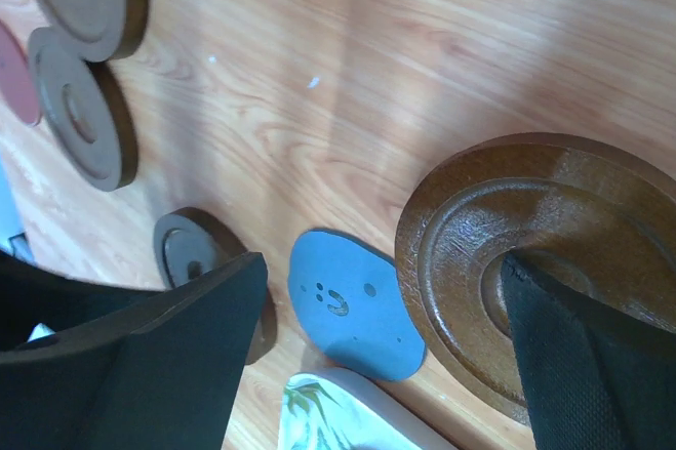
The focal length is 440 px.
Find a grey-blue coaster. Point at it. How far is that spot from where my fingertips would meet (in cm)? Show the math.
Where the fingertips would meet: at (379, 259), depth: about 14.9 cm
Grey-blue coaster: at (345, 295), depth: about 21.3 cm
Ahead = object depth - fingertip depth = 21.3 - 14.9 = 6.4 cm
Right of the fingertips: about -1.9 cm
Down from the fingertips: about 2.6 cm
Straight-line distance = sqrt(ahead^2 + right^2 + down^2) = sqrt(6.4^2 + (-1.9)^2 + 2.6^2) = 7.2 cm
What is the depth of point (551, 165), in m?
0.122
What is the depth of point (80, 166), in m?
0.321
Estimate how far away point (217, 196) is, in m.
0.248
